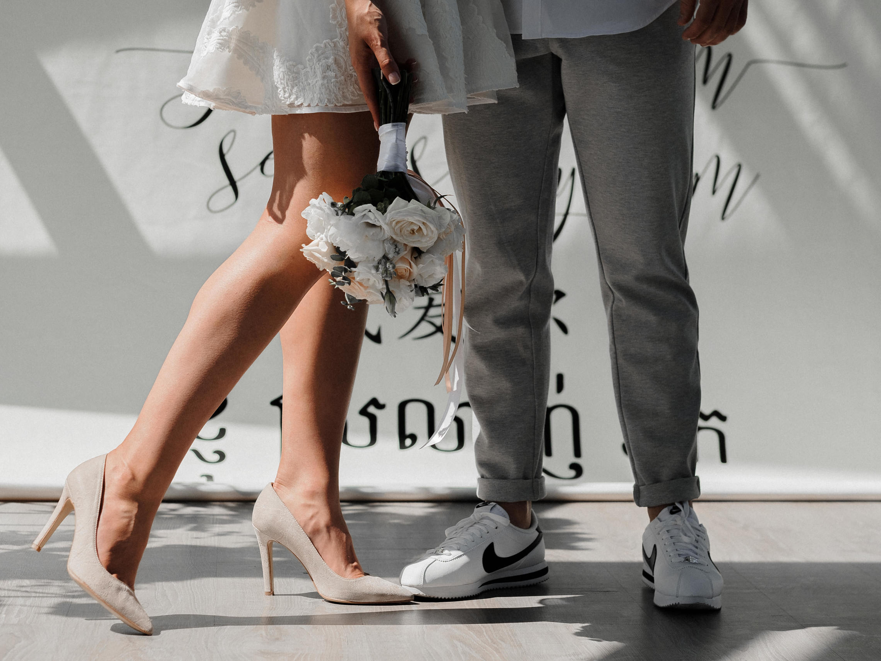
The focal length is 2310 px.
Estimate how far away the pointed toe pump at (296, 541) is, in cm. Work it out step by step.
Opposite edges: (264, 487), (410, 601)
Real size ≈ 28.0 cm
Apparent size = √((410 − 264)² + (601 − 487)²) = 185 px
Distance from the camera = focal length × real size / apparent size = 2310 × 28.0 / 185 = 349.6 cm
